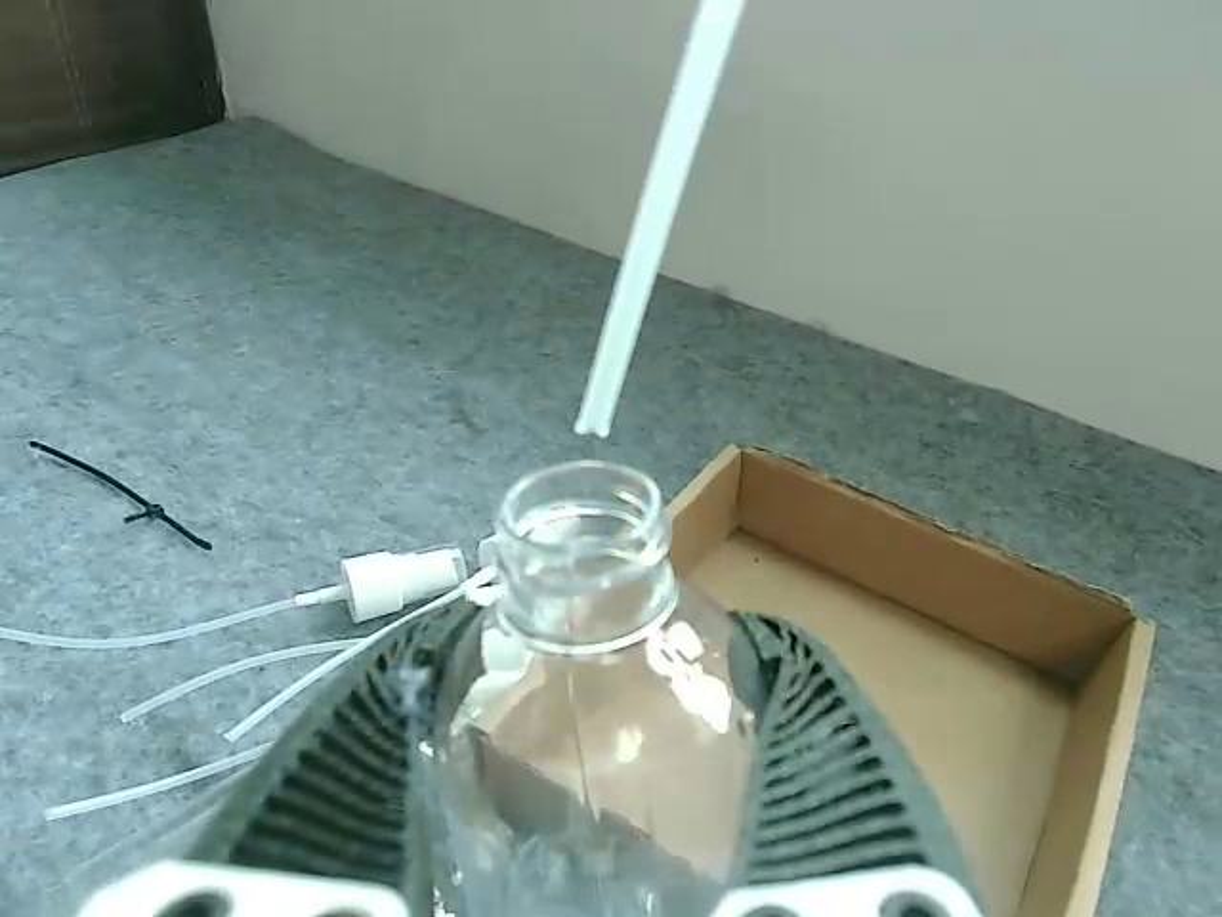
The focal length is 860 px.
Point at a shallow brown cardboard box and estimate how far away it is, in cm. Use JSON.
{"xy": [919, 648], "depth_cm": 31.6}
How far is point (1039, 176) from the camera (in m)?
0.400
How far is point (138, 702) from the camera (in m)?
0.276
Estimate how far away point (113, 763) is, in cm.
26.0
